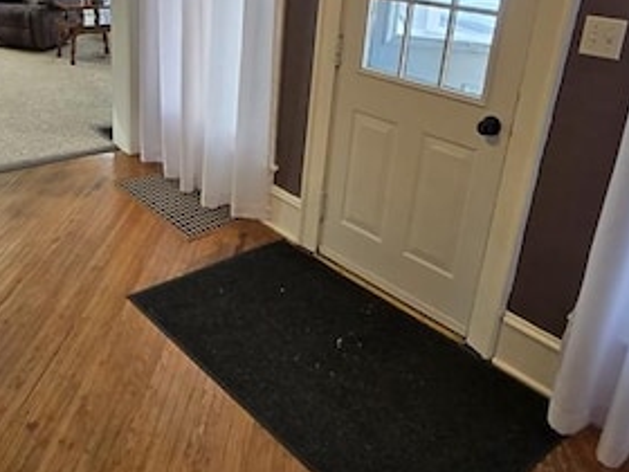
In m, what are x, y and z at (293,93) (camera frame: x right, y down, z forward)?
(-0.11, -0.68, 2.76)

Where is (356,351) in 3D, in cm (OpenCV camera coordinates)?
(13, 40, 233)

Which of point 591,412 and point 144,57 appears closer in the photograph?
point 591,412

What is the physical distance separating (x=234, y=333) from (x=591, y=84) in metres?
1.48

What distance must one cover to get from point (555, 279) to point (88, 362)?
1606 mm

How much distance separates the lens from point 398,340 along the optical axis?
242 centimetres

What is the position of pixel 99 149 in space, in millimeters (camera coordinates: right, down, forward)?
(-1431, -583, 3781)

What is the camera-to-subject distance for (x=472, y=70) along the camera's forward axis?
2.12 metres

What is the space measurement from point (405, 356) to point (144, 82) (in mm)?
2151

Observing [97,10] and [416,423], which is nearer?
[416,423]

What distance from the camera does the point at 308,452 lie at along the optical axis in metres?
1.90

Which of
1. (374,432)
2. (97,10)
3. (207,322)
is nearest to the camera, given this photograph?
(374,432)

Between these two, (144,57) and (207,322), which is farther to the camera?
(144,57)

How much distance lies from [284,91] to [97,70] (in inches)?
133

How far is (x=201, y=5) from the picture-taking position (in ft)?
9.49

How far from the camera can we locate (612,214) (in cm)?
178

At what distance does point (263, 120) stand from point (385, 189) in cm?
74

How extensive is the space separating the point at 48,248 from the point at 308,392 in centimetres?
141

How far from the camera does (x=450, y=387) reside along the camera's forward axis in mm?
2229

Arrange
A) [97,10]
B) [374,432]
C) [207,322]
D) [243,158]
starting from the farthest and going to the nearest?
1. [97,10]
2. [243,158]
3. [207,322]
4. [374,432]

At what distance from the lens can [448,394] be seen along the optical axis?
220 centimetres

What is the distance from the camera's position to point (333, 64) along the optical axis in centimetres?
251

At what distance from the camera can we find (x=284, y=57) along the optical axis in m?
2.73
